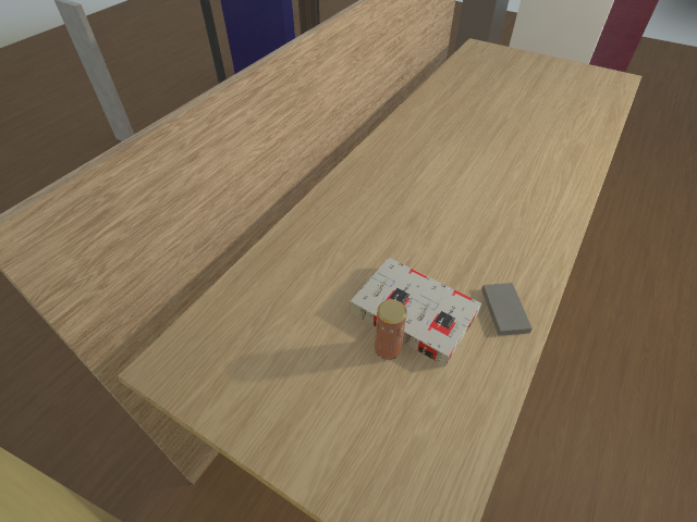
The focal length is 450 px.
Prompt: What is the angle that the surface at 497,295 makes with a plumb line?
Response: 90°

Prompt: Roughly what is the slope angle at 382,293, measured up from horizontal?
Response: 0°

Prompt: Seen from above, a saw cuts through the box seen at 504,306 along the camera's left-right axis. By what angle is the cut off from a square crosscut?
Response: 5°

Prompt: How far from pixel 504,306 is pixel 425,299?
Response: 171 millimetres

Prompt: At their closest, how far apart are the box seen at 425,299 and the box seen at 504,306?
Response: 26 millimetres

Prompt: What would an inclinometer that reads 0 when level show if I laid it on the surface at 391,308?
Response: 0°

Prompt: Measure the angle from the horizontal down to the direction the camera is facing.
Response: 48°

